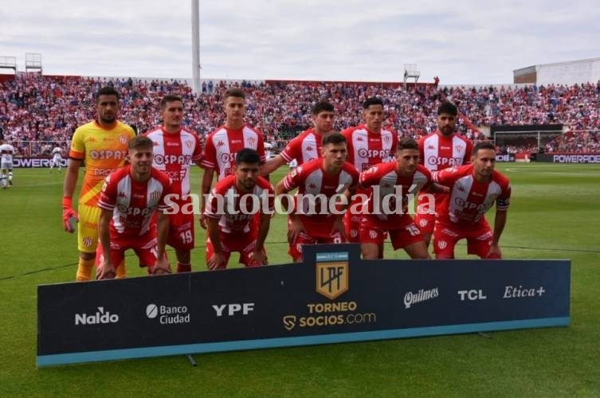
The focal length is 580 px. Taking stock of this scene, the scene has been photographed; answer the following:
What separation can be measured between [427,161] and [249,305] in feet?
12.4

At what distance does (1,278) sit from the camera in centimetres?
793

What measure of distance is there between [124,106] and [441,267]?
47870mm

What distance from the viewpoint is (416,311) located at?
18.3 feet

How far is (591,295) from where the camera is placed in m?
7.11

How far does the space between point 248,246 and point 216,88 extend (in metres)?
50.4

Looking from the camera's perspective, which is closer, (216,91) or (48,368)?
(48,368)

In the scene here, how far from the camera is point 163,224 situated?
566 centimetres

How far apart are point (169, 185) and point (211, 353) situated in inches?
66.8

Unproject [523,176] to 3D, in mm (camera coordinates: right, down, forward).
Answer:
(11852, -1206, 30922)

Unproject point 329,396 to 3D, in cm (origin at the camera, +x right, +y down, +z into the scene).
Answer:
(22, 144, 426)

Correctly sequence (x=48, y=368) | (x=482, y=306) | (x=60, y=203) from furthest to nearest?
(x=60, y=203), (x=482, y=306), (x=48, y=368)

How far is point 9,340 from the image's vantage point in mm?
5461

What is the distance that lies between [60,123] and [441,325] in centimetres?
4592

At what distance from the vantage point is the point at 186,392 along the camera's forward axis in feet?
14.2

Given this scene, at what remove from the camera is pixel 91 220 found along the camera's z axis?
631 centimetres

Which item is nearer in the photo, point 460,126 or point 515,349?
point 515,349

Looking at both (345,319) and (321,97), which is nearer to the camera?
(345,319)

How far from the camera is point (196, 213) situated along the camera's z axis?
15.8m

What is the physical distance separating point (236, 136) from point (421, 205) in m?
2.71

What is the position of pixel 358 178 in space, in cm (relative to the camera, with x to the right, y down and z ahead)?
(65, -23, 654)

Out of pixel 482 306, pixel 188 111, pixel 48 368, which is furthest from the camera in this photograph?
pixel 188 111

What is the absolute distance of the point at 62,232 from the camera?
12.4m
